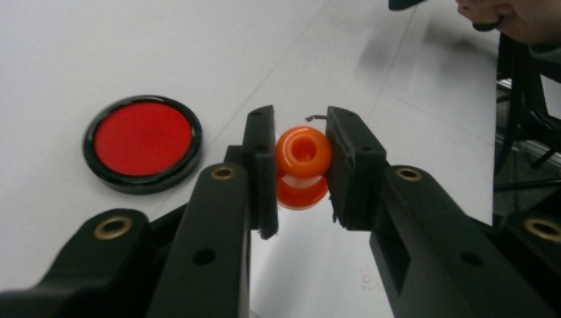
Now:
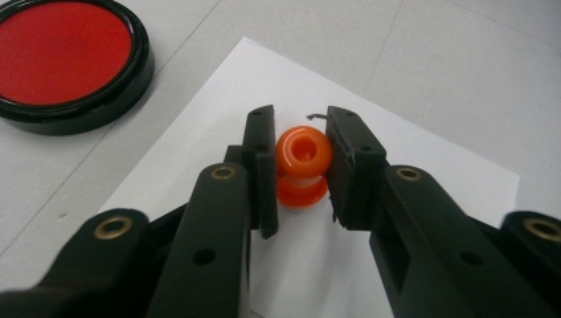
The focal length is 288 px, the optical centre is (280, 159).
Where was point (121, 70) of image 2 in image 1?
[185, 153]
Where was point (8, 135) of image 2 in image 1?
[104, 193]
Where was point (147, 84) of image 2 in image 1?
[198, 159]
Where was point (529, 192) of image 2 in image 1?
hidden
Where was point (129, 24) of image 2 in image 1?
[190, 120]
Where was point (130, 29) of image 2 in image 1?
[191, 124]
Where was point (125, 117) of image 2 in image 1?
[182, 183]
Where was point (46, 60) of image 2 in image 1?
[136, 143]
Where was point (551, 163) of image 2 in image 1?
hidden
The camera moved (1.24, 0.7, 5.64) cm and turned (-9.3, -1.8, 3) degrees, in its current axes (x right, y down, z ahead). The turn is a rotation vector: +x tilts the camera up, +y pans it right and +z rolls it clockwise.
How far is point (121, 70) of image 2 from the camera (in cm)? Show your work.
In image 1: (185, 153)
Lens distortion: small
Without the rotation = (185, 153) rotated by (9.3, 1.8, -3) degrees = (192, 111)
Parallax in x = 192 - 121 = 71 px
Pixels from centre = 192 - 280 = -88 px
Depth = (focal length · move right - pixels from centre · move ahead) / parallax = (288 · 1.24 - (-88) · 5.64) / 71 = (357.12 - (-496.32)) / 71 = 853.44 / 71 = 12.0 cm
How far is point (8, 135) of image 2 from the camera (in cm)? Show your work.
In image 1: (104, 193)
Lens distortion: small
Without the rotation = (104, 193) rotated by (9.3, 1.8, -3) degrees = (118, 155)
Parallax in x = 118 - 8 = 110 px
Pixels from centre = 118 - 280 = -162 px
Depth = (focal length · move right - pixels from centre · move ahead) / parallax = (288 · 1.24 - (-162) · 5.64) / 110 = (357.12 - (-913.68)) / 110 = 1270.8 / 110 = 11.6 cm
